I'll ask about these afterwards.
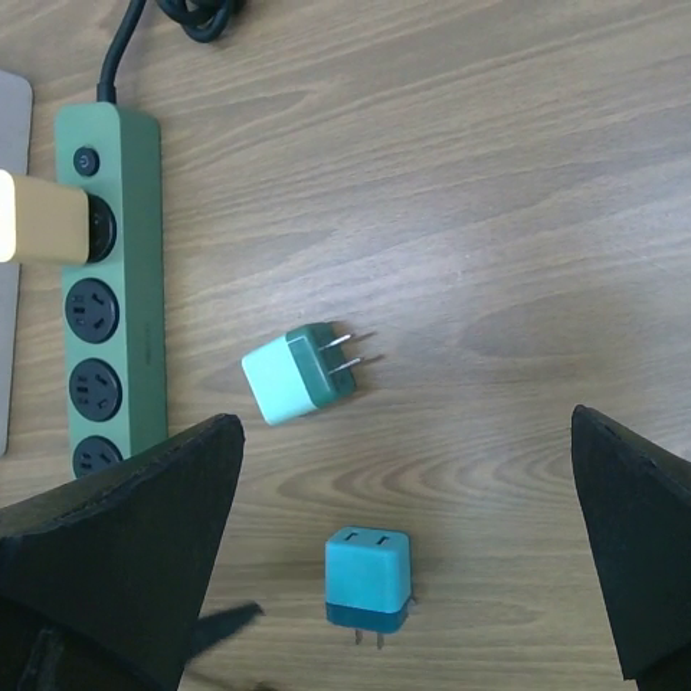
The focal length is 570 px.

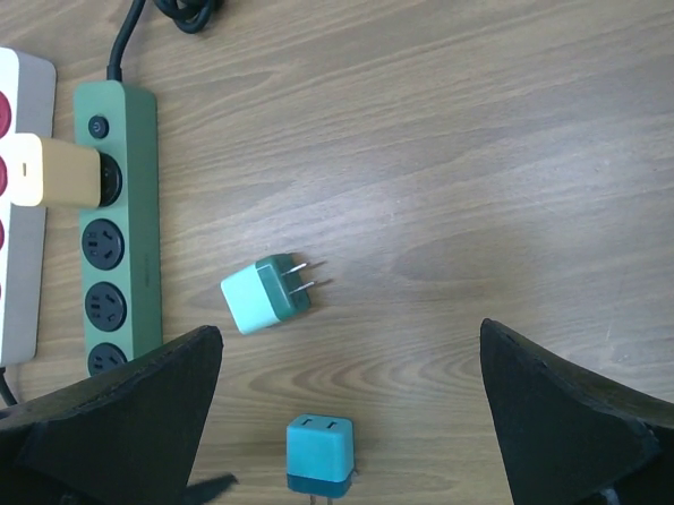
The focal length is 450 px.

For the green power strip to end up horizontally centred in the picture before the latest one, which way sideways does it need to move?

Right

